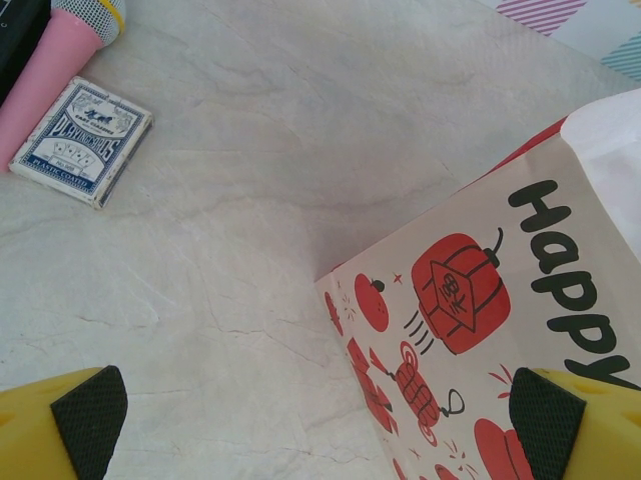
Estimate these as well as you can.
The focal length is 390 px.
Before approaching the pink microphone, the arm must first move 20 centimeters left and 7 centimeters up.
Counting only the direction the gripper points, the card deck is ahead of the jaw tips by 24 centimeters.
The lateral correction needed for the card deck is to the left.
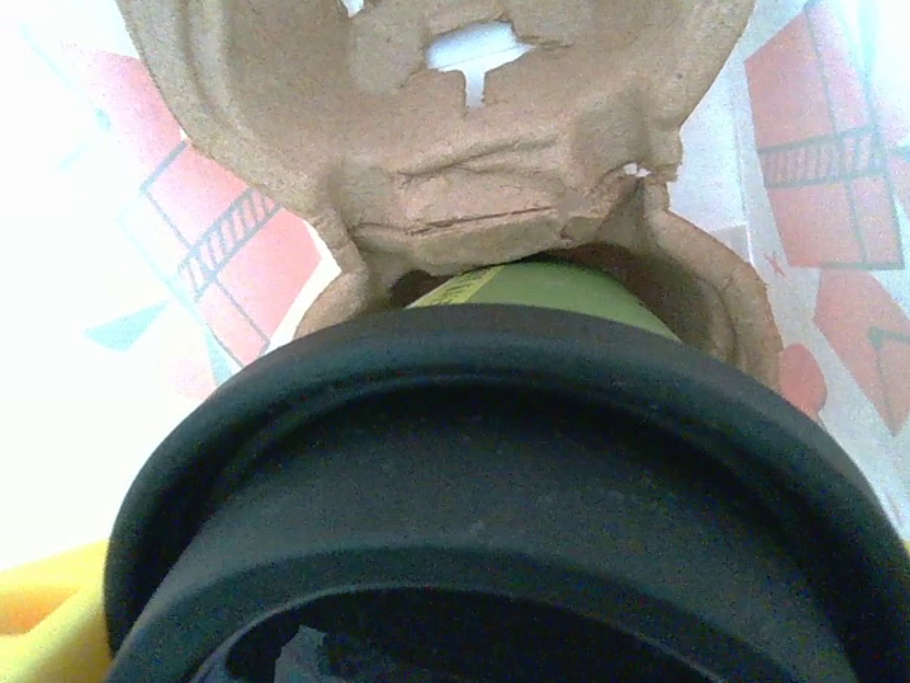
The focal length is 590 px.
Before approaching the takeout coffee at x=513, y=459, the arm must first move 0 centimeters right and 4 centimeters up.
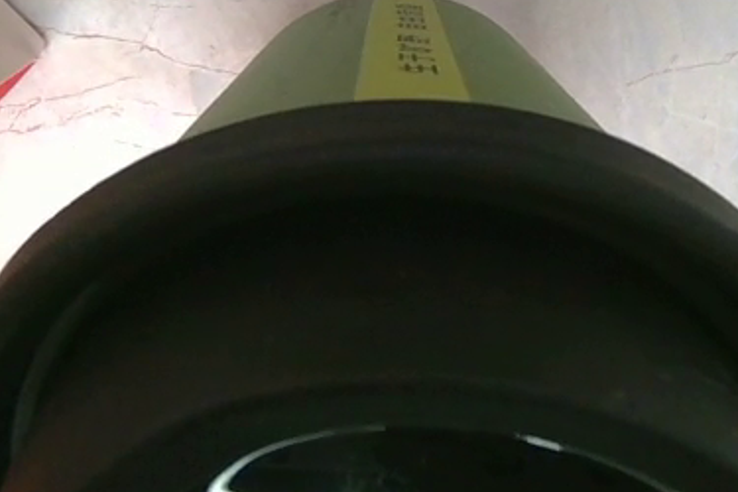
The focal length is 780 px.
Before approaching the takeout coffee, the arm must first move 0 centimeters right and 4 centimeters up.
